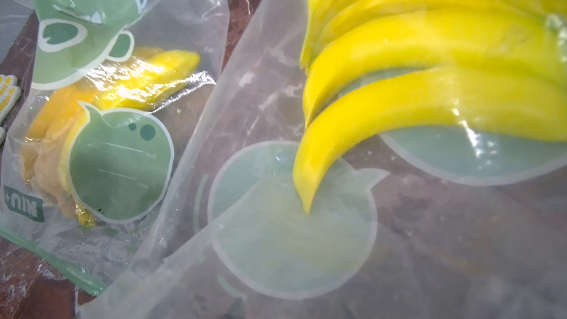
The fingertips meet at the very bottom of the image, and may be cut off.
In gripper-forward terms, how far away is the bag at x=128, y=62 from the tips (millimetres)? 154 mm
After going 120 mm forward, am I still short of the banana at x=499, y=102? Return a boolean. false
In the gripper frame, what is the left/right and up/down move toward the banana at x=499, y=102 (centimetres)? right by 11.2 cm / up by 7.6 cm
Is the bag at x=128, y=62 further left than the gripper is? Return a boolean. true
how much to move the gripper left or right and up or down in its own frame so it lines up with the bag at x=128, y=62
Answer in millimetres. left by 145 mm / up by 98 mm
